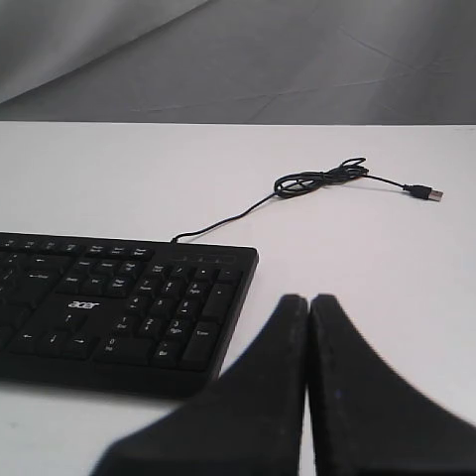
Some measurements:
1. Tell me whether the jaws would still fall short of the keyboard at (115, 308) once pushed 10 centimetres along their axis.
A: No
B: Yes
B
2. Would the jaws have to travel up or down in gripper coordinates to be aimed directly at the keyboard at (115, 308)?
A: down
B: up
A
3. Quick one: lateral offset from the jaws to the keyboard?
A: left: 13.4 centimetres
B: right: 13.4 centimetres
A
